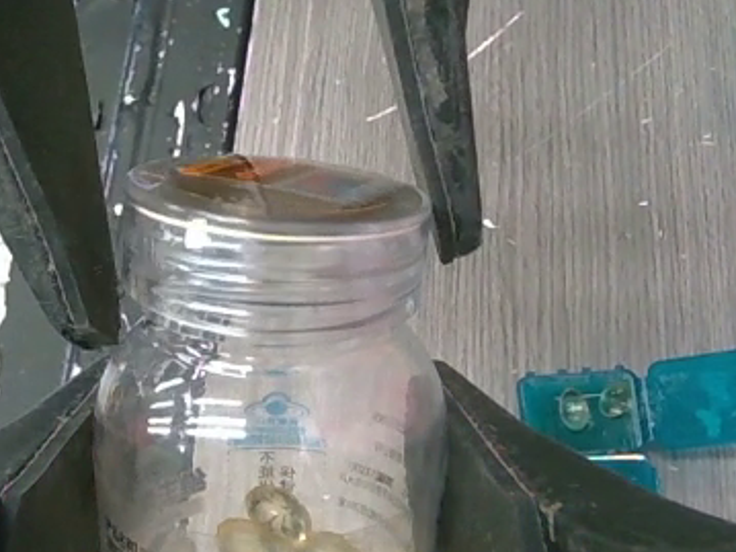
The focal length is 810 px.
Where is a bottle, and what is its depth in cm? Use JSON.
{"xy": [269, 436], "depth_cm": 9.6}
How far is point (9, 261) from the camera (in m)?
0.390
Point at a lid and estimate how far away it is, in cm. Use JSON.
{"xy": [734, 395], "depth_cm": 24.1}
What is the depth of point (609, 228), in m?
0.300
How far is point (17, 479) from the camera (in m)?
0.089
